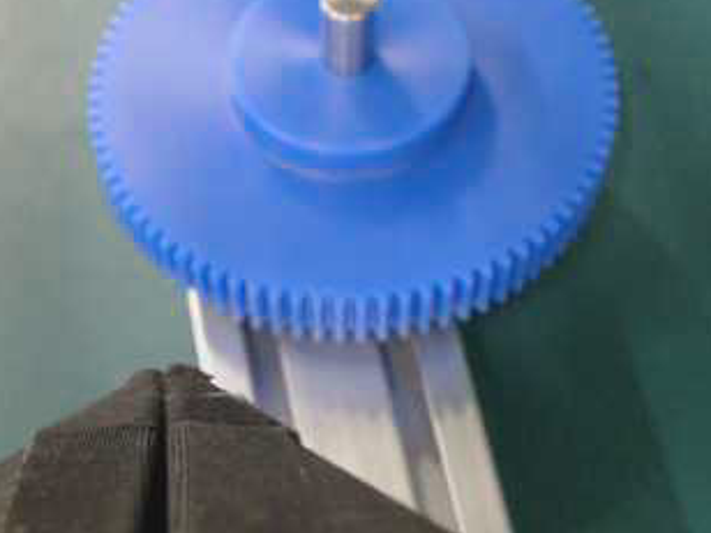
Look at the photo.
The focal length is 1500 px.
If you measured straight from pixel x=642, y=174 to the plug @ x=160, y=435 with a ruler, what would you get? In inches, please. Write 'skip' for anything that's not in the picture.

skip

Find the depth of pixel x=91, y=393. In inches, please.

Around 14.2 inches.

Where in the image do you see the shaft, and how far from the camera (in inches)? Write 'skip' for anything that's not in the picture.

x=345, y=26, 12.4 inches

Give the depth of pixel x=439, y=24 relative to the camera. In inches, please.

Around 13.0 inches.

